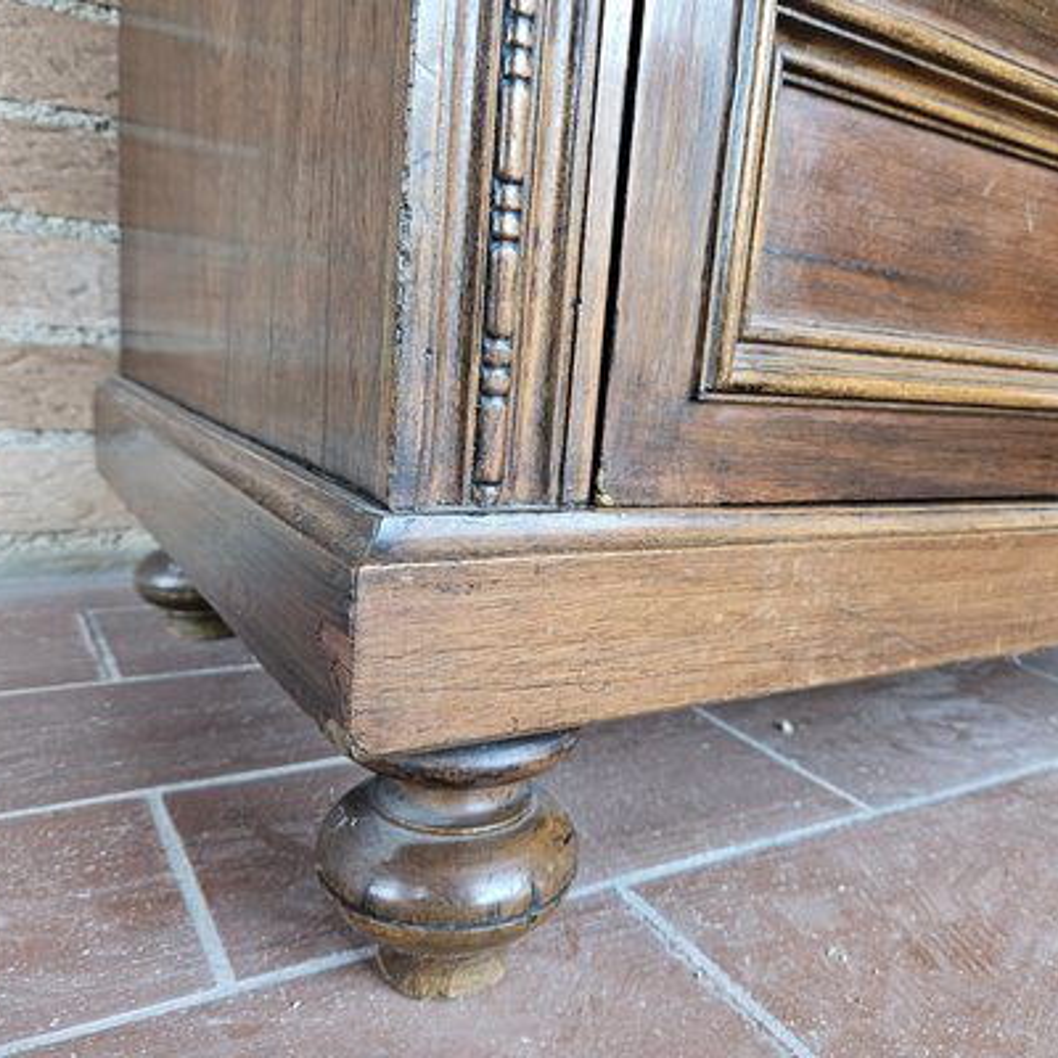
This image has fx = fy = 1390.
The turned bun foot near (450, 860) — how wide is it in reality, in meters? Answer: 0.112
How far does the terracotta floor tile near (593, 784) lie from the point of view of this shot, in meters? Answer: 0.765
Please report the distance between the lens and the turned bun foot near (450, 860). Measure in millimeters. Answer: 526
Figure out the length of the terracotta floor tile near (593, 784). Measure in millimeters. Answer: 326
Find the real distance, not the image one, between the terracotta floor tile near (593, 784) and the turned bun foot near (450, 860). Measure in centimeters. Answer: 24.6
